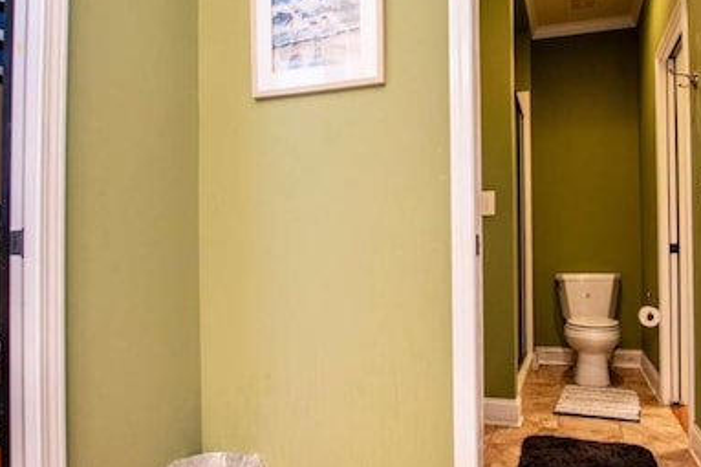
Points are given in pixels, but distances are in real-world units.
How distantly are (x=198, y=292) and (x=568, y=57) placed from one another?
3.65 metres

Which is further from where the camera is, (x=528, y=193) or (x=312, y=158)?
(x=528, y=193)

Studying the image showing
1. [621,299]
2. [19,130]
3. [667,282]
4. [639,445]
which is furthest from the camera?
[621,299]

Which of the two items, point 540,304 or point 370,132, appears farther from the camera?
point 540,304

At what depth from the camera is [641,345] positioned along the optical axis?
3.60 meters

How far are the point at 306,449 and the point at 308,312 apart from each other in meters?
0.43

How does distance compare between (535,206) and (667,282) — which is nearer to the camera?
(667,282)

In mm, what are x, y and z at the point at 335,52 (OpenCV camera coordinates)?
(-32, -559, 1576)

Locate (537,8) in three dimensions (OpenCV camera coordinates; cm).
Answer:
(149, -178, 381)

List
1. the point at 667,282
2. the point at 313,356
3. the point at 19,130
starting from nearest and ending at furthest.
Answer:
the point at 19,130 → the point at 313,356 → the point at 667,282

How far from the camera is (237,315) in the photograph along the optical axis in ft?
5.55

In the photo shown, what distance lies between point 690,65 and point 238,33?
199 centimetres

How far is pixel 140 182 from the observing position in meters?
1.56

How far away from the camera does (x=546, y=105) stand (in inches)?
159

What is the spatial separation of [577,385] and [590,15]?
2883mm

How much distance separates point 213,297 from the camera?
1.72m

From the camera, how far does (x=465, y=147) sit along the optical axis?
139 centimetres

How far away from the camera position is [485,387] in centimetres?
254

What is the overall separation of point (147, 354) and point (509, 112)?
2034mm

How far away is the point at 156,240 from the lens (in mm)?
1593

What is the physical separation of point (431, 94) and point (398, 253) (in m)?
0.48

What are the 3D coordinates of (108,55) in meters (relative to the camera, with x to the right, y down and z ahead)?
(-0.65, -0.48, 1.48)

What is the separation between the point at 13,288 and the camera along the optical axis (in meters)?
1.29
